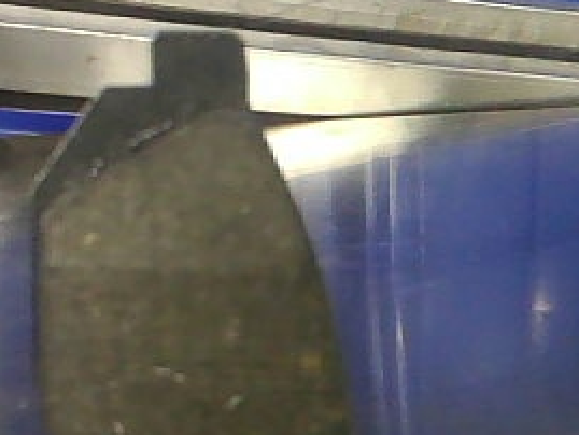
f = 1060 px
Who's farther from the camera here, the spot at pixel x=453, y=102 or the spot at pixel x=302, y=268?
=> The spot at pixel x=453, y=102.
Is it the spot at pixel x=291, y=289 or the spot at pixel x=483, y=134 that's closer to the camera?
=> The spot at pixel x=291, y=289.
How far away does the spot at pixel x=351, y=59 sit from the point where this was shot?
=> 661 mm.
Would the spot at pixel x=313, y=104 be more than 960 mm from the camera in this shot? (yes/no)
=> No.
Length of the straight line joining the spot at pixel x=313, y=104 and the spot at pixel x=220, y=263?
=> 564 mm.
